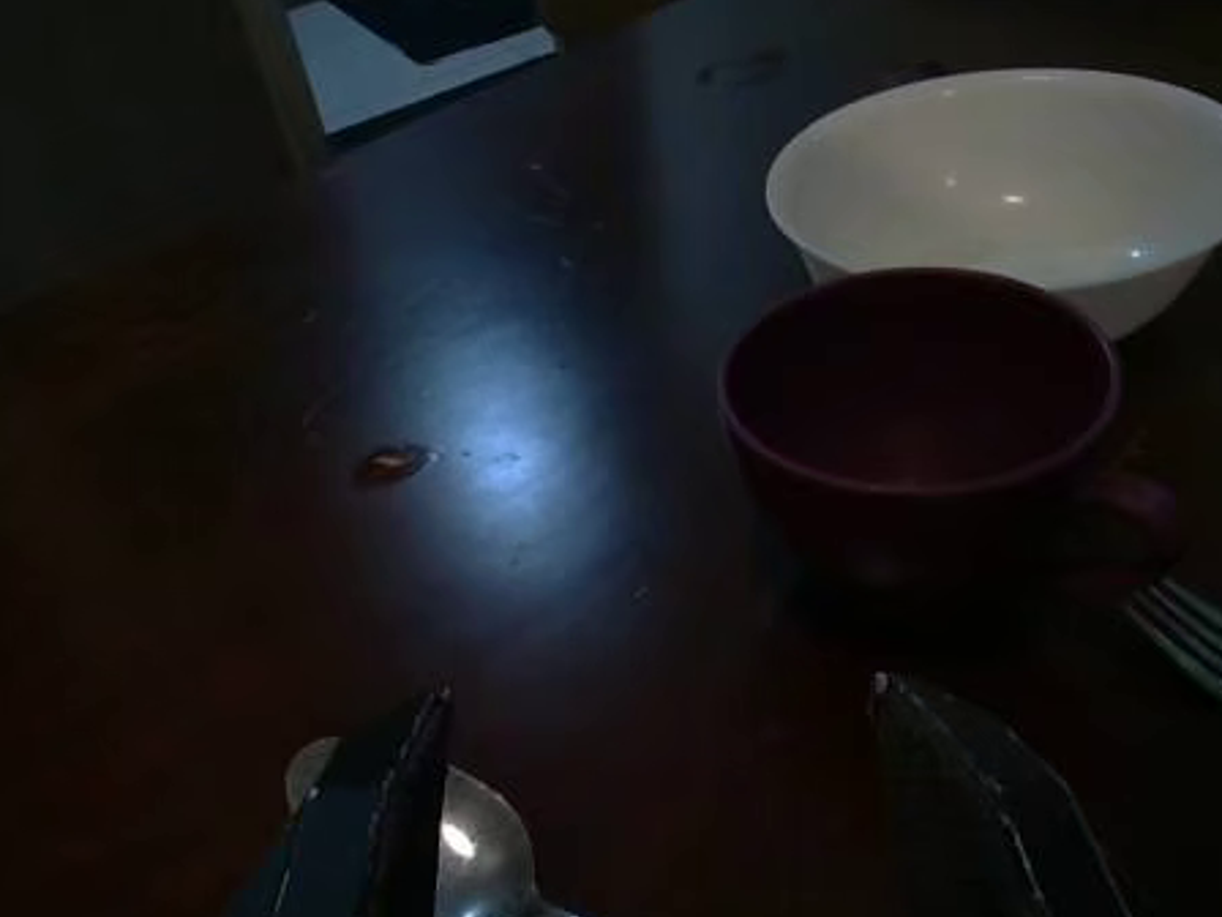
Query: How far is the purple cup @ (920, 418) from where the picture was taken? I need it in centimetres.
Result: 32.3 centimetres
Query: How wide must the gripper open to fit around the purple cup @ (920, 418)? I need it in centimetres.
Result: 8.7 centimetres
